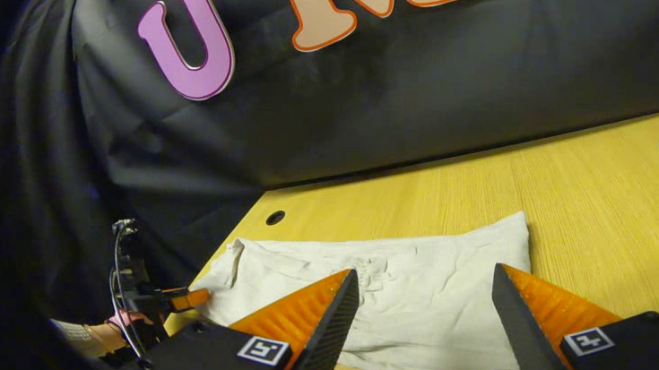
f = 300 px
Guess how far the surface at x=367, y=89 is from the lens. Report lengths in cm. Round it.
Its depth is about 55cm.

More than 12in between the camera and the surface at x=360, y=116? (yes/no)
Yes

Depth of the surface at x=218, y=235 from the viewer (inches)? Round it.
Around 36in.

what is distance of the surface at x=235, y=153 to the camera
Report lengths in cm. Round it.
Depth: 74cm.

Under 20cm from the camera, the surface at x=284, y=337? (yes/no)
Yes

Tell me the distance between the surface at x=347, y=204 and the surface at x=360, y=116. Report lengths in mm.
About 226mm apart.

